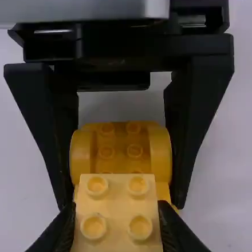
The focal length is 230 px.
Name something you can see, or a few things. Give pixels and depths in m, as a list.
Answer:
- pale block (116,212): 0.082 m

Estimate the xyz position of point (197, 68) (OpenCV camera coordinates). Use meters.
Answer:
(0.031, -0.025, 0.100)

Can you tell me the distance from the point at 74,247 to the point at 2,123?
0.13 metres

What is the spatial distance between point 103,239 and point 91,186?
2.1 cm

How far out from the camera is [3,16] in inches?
2.51

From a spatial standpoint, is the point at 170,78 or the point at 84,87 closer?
the point at 84,87

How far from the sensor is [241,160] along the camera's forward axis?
0.15 metres

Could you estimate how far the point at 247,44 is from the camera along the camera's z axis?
0.22 metres

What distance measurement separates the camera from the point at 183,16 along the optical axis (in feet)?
0.35

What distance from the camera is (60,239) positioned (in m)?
0.06

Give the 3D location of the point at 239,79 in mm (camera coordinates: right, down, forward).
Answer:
(96, -39, 194)

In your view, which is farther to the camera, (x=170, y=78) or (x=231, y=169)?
(x=170, y=78)

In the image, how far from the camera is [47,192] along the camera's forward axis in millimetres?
141

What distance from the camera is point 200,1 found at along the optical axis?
103mm

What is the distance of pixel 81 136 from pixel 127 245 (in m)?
0.06

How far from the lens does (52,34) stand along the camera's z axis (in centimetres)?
9.9

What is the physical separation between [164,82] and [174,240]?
148 mm

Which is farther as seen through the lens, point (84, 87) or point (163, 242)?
point (84, 87)
